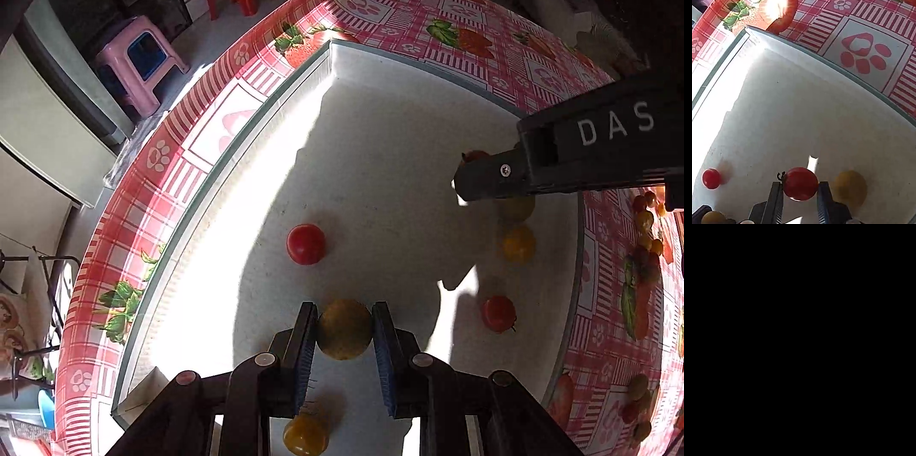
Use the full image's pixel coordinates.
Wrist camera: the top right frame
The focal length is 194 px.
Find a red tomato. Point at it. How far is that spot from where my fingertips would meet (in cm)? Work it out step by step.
Where the fingertips would meet: at (800, 192), depth ≈ 12.9 cm
Red tomato: at (800, 183), depth ≈ 11.8 cm
Ahead = object depth - fingertip depth = 11.8 - 12.9 = -1.1 cm
Right of the fingertips ≈ 0.0 cm
Down from the fingertips ≈ -0.9 cm
Straight-line distance = sqrt(ahead^2 + right^2 + down^2) = sqrt((-1.1)^2 + 0.0^2 + (-0.9)^2) = 1.4 cm
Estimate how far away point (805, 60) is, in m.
0.152
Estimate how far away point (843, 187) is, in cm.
12.7
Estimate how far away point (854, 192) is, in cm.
12.4
